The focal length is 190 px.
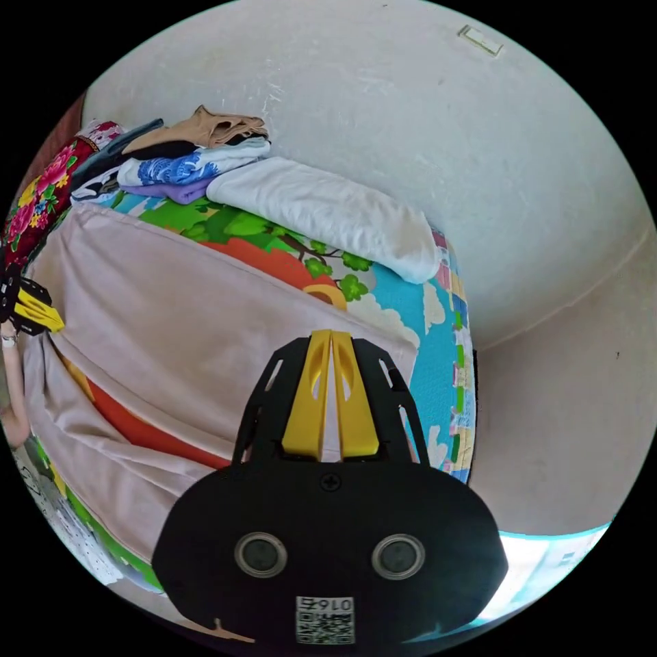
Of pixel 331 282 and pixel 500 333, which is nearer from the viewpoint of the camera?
pixel 331 282

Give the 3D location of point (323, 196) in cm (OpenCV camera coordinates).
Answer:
(-1.9, -30.9, 36.4)

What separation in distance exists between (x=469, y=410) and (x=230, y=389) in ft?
1.49

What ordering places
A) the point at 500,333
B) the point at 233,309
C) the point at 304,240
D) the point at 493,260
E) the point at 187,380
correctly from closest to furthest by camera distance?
the point at 187,380, the point at 233,309, the point at 304,240, the point at 493,260, the point at 500,333

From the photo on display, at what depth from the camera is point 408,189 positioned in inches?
20.80

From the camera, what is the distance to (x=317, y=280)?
33.1 centimetres

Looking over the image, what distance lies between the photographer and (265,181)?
343 mm

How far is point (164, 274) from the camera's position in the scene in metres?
0.24

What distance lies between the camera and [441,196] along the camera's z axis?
0.51m

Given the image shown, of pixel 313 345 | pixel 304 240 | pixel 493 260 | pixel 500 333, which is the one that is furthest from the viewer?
pixel 500 333

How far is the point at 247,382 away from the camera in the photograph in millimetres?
222

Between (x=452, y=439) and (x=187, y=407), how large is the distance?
40.0cm

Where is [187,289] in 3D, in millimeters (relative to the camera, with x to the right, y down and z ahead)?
(-221, -72, 242)

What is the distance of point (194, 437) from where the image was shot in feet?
0.57

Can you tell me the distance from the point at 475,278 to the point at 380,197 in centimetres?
65.1

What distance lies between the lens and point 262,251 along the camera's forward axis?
329 mm

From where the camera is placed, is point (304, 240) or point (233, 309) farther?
point (304, 240)

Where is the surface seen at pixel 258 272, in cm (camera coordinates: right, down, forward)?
(-12.0, -10.4, 29.0)

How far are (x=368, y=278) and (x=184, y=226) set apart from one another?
418 mm

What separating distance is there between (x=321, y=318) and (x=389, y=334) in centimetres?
12.1

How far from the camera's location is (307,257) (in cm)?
35.1

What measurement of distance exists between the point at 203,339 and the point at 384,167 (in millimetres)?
716
